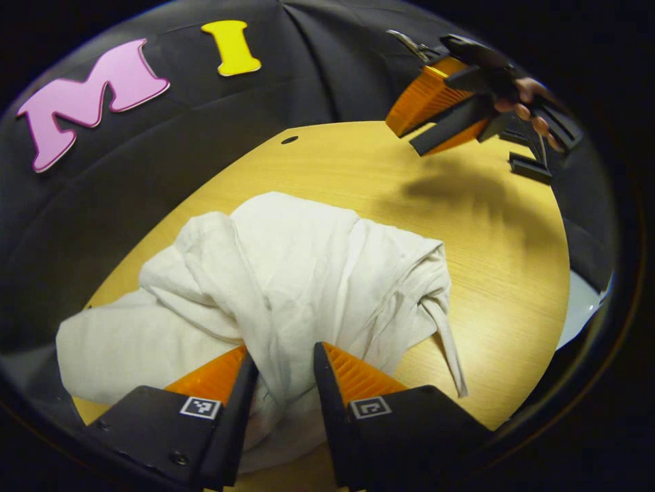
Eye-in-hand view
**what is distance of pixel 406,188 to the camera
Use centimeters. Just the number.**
27

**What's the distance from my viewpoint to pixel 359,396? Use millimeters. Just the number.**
74

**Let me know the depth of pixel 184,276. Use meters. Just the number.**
0.12

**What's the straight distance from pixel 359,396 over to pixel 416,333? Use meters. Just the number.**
0.07

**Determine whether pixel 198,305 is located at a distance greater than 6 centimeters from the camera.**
Yes

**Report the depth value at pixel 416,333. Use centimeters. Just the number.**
13

